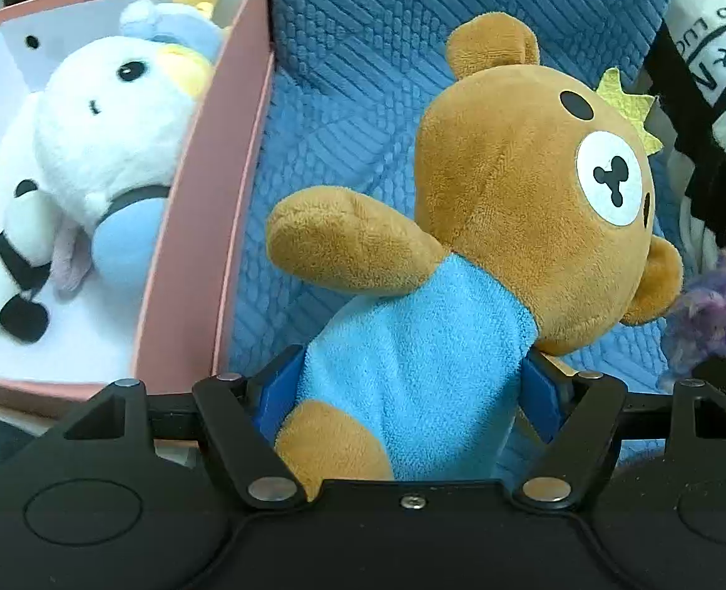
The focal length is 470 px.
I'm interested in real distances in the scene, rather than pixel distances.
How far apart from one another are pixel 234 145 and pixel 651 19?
389 millimetres

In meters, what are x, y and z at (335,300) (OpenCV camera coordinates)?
(-0.018, 0.004, 0.311)

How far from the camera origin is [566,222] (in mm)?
112

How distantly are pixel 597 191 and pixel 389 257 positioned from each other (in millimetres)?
60

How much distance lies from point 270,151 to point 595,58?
32.3 cm

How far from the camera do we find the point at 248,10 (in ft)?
0.977

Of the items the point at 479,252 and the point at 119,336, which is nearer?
the point at 479,252

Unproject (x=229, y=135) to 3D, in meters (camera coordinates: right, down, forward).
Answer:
(-0.092, -0.106, 0.294)

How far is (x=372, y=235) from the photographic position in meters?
0.104

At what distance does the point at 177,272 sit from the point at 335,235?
0.148 m

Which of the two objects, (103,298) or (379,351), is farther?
(103,298)

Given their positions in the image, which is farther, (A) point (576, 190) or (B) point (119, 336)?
(B) point (119, 336)

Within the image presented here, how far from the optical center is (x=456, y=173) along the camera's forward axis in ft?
0.398

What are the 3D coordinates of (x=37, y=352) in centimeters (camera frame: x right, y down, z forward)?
(-25.0, 4.7, 29.1)

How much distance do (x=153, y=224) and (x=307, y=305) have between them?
0.388 feet

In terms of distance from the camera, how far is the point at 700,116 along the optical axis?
317mm

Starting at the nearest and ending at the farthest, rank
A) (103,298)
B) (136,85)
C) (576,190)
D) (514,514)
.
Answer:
(514,514)
(576,190)
(136,85)
(103,298)

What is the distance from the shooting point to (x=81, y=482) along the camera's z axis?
60 millimetres

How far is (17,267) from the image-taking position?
278mm

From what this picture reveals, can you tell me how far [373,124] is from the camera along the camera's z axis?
0.381m

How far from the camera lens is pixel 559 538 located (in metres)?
0.051

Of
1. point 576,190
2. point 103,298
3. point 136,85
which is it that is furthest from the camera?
point 103,298

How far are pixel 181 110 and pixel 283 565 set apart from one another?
0.252 metres
